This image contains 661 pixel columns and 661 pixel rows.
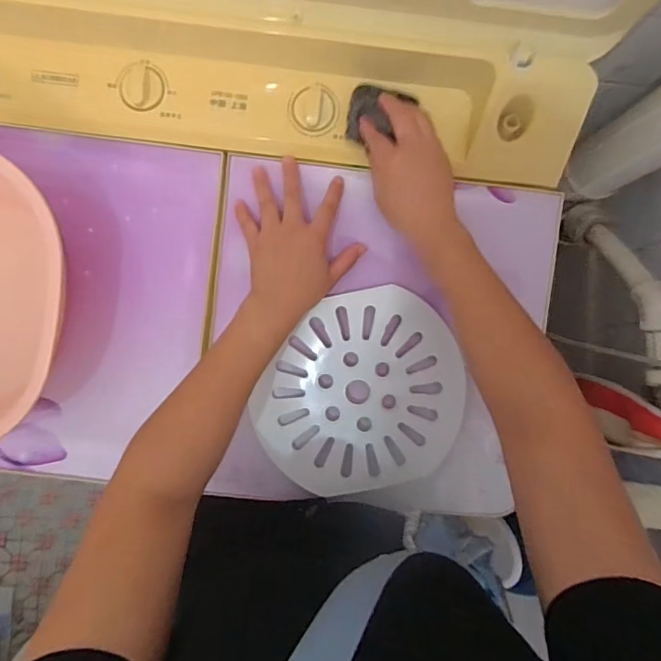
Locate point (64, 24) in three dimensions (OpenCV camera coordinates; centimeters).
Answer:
(-26.4, -30.3, 48.2)

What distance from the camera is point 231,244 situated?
520mm

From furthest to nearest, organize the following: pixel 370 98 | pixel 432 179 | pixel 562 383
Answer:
pixel 370 98 → pixel 432 179 → pixel 562 383

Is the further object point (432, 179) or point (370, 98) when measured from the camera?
point (370, 98)

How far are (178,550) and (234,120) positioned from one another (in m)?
0.410

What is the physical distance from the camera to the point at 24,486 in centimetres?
140.3

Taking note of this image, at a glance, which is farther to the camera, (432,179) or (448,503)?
(448,503)

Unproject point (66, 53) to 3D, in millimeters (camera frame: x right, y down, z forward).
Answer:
(-270, -283, 497)

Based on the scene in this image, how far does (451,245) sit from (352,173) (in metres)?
0.156

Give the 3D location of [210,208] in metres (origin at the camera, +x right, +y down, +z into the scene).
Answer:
(-0.128, -0.130, 0.518)

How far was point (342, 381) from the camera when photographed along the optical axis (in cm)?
51.8

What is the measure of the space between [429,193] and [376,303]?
12.3 centimetres

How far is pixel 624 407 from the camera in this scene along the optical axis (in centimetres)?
54.7

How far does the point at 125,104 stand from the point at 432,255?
35.4 centimetres

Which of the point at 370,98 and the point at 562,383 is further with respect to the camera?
the point at 370,98

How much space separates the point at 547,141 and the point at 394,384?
0.295 metres

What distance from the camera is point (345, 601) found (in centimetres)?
31.5

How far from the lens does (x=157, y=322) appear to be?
1.726 feet

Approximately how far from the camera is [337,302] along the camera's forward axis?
51.0 cm

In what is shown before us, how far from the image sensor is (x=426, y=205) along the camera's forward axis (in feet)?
1.469

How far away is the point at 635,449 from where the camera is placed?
0.521 m

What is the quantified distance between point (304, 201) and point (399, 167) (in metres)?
0.102

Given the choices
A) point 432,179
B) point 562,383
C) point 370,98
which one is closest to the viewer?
point 562,383
